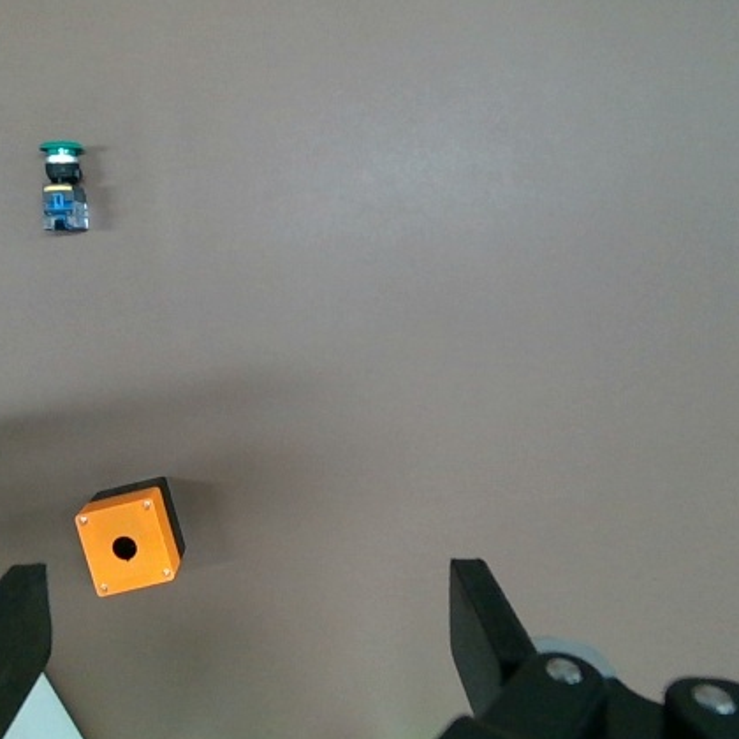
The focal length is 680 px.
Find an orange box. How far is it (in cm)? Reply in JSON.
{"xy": [127, 523], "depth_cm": 59.7}
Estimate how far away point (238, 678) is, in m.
0.677
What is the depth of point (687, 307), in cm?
63.5
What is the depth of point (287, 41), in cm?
61.8
